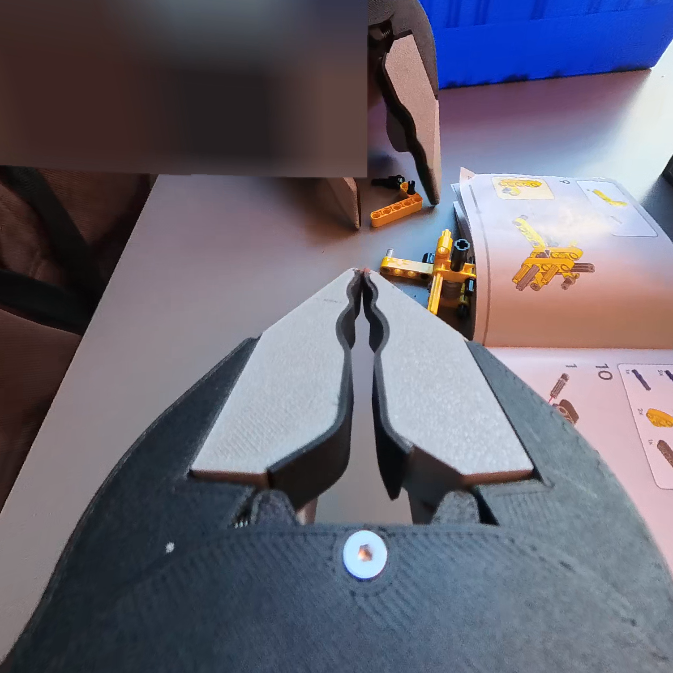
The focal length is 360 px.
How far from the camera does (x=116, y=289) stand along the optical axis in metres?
0.237

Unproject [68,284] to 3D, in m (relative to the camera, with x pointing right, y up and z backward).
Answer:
(-0.182, 0.038, -0.261)

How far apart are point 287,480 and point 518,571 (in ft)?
0.127

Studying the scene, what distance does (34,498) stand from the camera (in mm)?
179

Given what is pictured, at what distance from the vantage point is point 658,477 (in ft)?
0.480

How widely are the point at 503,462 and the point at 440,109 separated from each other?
13.22 inches

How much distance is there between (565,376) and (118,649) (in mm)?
185

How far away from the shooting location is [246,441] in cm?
7.3

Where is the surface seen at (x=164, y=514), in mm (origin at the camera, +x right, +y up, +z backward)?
(-27, -28, -63)

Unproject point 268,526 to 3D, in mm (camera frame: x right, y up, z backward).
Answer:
(-9, -27, -56)

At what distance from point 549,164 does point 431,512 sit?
0.918ft

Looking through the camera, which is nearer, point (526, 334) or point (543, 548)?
point (543, 548)

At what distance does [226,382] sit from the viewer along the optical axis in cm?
8.6

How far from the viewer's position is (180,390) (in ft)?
0.645

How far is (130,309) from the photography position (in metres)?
0.228

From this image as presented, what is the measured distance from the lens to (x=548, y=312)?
0.172 m

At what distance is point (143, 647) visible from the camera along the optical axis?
47mm

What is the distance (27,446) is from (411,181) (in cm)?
27.2

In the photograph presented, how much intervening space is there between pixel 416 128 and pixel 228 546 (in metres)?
0.237

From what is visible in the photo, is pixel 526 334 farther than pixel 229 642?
Yes
